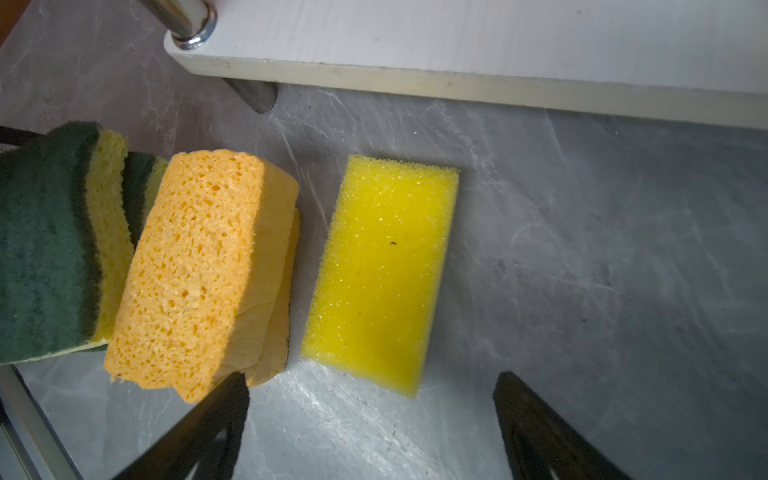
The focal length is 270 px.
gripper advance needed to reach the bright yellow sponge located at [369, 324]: 4.7 centimetres
